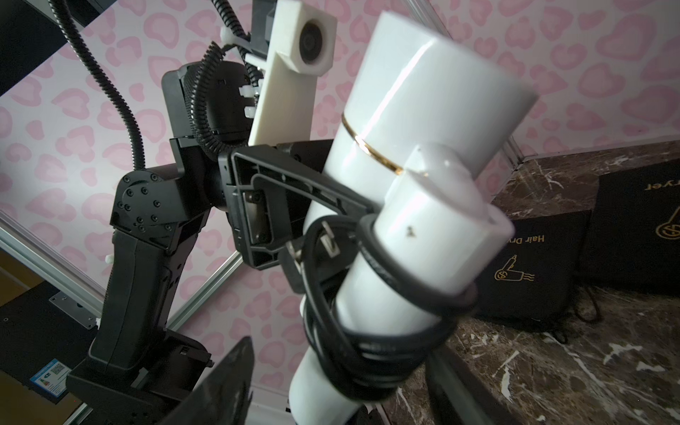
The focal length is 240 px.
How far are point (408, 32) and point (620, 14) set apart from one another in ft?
2.067

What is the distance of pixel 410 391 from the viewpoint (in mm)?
459

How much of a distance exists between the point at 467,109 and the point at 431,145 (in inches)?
0.55

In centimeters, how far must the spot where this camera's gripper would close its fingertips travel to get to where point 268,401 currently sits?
32.6

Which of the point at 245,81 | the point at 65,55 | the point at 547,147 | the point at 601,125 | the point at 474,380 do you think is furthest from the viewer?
the point at 547,147

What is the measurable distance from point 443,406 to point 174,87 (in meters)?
0.263

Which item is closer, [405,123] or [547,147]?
[405,123]

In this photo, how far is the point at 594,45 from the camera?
1.496 feet

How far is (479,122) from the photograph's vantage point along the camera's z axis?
0.248 feet

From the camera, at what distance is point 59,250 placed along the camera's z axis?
520 mm

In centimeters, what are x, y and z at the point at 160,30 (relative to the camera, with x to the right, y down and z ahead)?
(-39.9, -38.4, 53.4)

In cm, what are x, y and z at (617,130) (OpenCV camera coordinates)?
(61.3, -16.9, 51.9)

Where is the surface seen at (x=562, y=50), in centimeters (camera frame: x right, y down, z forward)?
(47.1, -31.8, 49.6)

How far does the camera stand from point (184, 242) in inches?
9.98

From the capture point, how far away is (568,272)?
393 millimetres

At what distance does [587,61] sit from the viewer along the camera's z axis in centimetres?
47.9

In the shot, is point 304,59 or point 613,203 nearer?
point 304,59

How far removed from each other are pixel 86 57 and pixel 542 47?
2.480ft

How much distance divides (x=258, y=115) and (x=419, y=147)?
11.0cm

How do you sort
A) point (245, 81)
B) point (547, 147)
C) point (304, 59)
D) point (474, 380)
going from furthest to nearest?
point (547, 147) → point (245, 81) → point (304, 59) → point (474, 380)

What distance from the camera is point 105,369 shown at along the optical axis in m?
0.265

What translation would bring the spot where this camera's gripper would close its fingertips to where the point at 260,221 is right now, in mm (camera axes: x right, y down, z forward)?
(-44, -46, 37)

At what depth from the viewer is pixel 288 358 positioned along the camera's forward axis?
0.660m

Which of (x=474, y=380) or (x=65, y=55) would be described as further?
(x=65, y=55)

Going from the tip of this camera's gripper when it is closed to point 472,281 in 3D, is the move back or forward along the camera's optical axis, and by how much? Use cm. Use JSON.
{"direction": "back", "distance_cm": 2.3}

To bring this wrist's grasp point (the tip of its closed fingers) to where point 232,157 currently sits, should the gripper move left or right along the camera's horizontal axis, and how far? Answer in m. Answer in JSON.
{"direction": "left", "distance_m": 0.055}

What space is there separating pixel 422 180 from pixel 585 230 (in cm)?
55.5
